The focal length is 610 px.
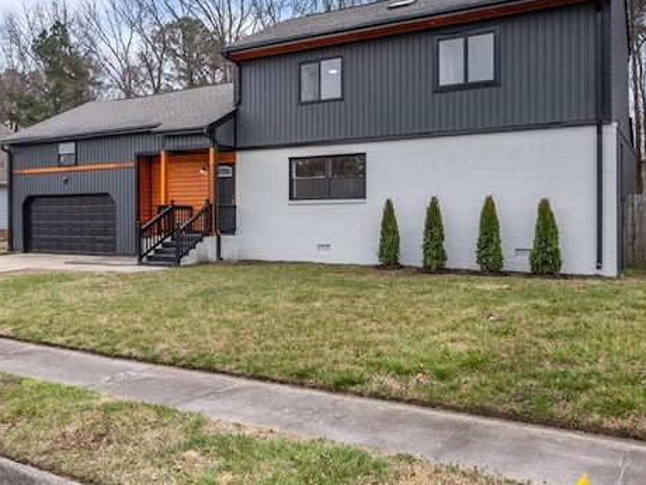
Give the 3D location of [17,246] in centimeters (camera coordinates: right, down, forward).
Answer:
(-1009, 14, 1992)

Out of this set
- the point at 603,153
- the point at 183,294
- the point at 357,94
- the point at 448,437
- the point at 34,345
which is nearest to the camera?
the point at 448,437

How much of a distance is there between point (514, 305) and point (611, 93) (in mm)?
5950

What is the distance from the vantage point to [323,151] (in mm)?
14129

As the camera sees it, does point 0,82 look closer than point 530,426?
No

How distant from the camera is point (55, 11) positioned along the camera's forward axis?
34.4m

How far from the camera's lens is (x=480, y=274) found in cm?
1161

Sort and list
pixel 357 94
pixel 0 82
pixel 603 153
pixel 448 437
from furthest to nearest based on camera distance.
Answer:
pixel 0 82 > pixel 357 94 > pixel 603 153 > pixel 448 437

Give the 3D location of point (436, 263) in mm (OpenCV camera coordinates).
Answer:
(2214, 410, 12179)

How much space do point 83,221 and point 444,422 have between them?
16.5m

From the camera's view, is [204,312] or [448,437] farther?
[204,312]

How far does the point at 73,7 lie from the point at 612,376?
36336 mm

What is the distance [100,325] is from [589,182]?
874cm

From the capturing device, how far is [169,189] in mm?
16821

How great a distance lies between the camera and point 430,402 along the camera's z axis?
16.1 ft

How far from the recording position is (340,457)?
3.71m

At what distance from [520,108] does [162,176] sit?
8880 millimetres

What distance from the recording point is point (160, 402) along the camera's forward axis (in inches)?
195

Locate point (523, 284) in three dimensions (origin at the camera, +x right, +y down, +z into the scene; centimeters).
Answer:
(311, 65, 972)

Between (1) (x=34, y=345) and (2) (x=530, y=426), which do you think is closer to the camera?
(2) (x=530, y=426)

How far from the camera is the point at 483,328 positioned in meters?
6.68

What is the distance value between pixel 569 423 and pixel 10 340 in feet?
20.5

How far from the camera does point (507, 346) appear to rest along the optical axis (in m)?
5.98
